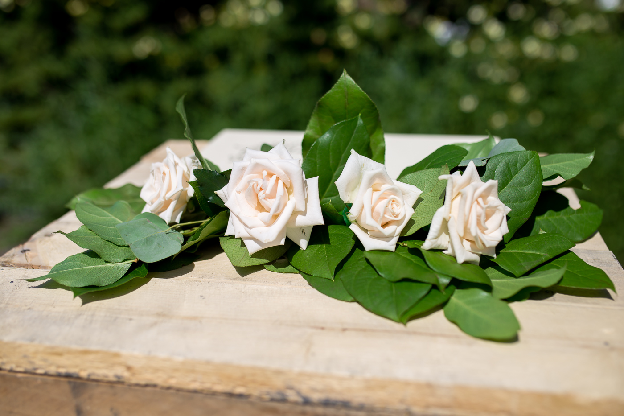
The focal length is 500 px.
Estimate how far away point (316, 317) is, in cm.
38.7
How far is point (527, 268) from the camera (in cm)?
39.4
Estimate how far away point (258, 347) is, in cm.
36.0
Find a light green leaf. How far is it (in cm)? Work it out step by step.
Location: (86, 271)
Edge pixels: (29, 280), (129, 267)
Span in the image = √((129 − 29)² + (280 − 267)²) = 101 px
Actual span ≈ 8.4 cm
Depth = focal length × actual span ÷ span in the image = 500 × 8.4 ÷ 101 = 41.6 cm
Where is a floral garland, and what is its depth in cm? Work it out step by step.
Location: (354, 220)
Edge pixels: (70, 203), (594, 229)
Span in the image = √((594 − 70)² + (229 − 203)²) = 525 px
Actual span ≈ 43.5 cm
Depth = focal length × actual span ÷ span in the image = 500 × 43.5 ÷ 525 = 41.4 cm
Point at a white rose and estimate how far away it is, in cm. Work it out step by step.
Location: (271, 199)
Edge pixels: (247, 150), (303, 249)
Span in the image = √((303 − 247)² + (249 − 150)²) = 114 px
Actual span ≈ 8.8 cm
Depth = focal length × actual span ÷ span in the image = 500 × 8.8 ÷ 114 = 38.6 cm
